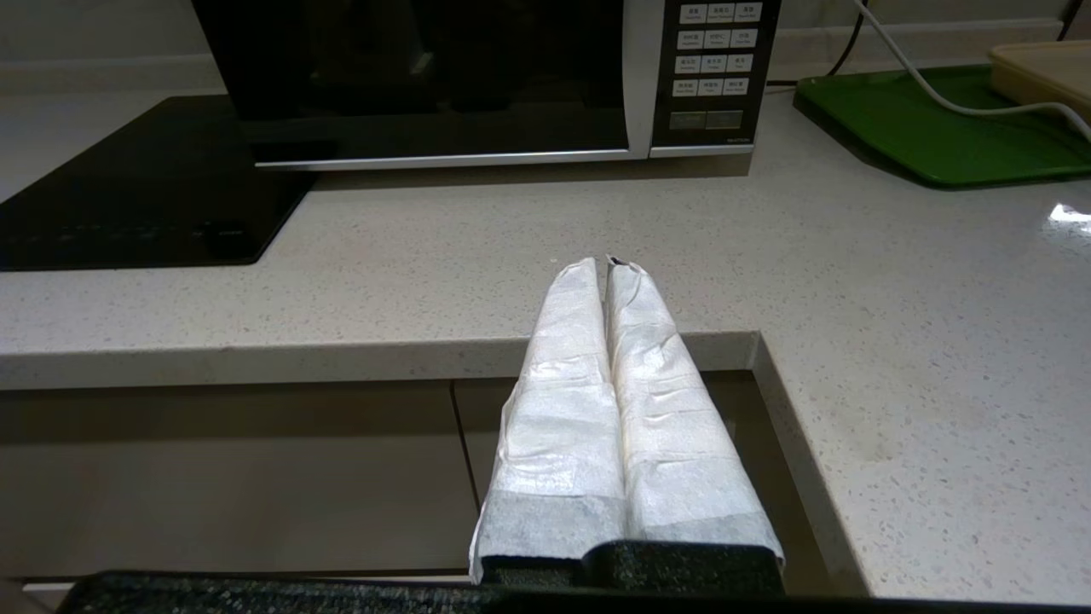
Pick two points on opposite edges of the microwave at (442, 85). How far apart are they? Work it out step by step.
Actual size ≈ 48.0 cm
Edge pixels: (226, 85), (763, 85)
Apparent size = 763 − 226 = 537 px
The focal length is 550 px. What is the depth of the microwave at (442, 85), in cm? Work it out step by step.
Distance = focal length × actual size ÷ apparent size = 550 × 48.0 ÷ 537 = 49.2 cm
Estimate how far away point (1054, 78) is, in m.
0.580
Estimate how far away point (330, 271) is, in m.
0.450
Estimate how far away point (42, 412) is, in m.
0.441
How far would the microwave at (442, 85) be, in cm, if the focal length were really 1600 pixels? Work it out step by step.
Distance = focal length × actual size ÷ apparent size = 1600 × 48.0 ÷ 537 = 143.0 cm
